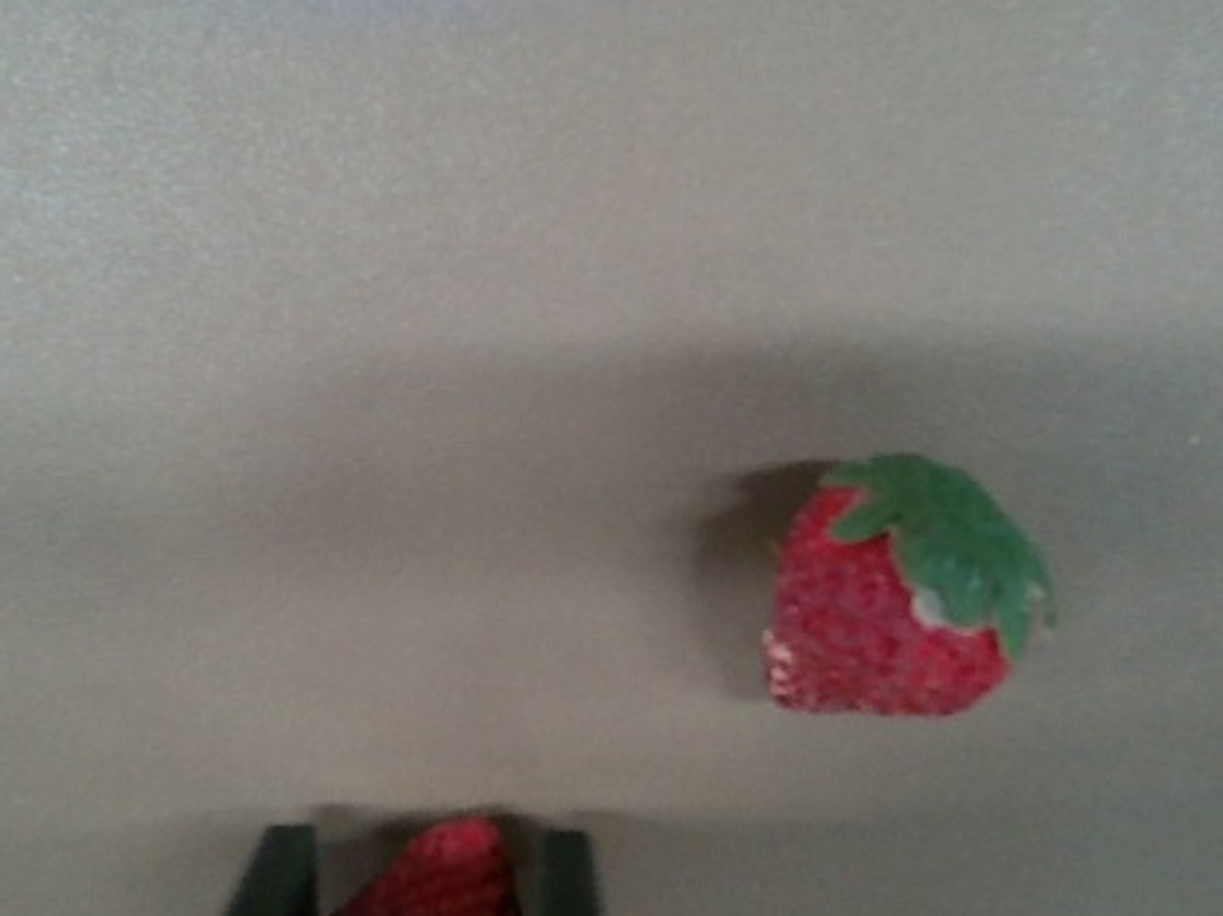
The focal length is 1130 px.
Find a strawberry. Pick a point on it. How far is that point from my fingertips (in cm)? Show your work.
Where the fingertips would meet: pixel (432, 896), depth ≈ 16.4 cm
Strawberry: pixel (912, 581), depth ≈ 12.6 cm
Ahead = object depth - fingertip depth = 12.6 - 16.4 = -3.8 cm
Right of the fingertips ≈ 5.6 cm
Down from the fingertips ≈ -4.9 cm
Total distance = √(ahead² + right² + down²) = √((-3.8)² + 5.6² + (-4.9)²) = 8.4 cm
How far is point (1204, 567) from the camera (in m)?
0.15
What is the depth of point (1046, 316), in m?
0.15
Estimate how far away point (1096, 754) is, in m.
0.16
